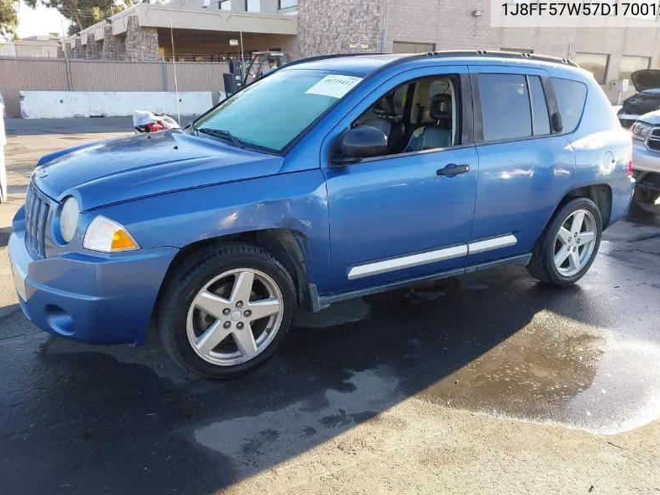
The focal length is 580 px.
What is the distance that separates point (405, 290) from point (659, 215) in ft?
16.7

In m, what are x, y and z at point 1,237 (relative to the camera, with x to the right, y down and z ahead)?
(-3.46, -0.10, 6.12)

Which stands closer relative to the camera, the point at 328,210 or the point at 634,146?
the point at 328,210

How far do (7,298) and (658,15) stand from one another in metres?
35.6

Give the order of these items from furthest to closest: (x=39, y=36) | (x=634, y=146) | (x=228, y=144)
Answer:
(x=39, y=36)
(x=634, y=146)
(x=228, y=144)

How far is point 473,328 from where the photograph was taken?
4251 mm

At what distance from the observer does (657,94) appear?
11726mm

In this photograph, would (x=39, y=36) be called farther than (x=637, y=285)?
Yes

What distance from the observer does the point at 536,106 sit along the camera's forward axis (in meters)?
4.52

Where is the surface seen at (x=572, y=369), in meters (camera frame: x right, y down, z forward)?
(1.56, 0.79, 3.72)

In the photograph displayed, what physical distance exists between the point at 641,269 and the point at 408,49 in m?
20.6

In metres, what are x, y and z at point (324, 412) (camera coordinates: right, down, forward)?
(-0.03, 0.91, 3.17)

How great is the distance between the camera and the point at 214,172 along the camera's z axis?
10.7 feet

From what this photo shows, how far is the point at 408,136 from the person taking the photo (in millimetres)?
4764

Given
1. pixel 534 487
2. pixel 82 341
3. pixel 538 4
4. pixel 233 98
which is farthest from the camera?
pixel 538 4

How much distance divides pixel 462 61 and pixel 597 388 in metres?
2.38

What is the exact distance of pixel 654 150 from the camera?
766 cm

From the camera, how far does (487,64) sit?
4.28 meters

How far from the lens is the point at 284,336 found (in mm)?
3602

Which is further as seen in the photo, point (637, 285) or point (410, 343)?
point (637, 285)

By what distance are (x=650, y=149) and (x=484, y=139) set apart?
477cm

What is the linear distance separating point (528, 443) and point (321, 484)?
1.11 metres

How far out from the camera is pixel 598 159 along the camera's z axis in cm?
483
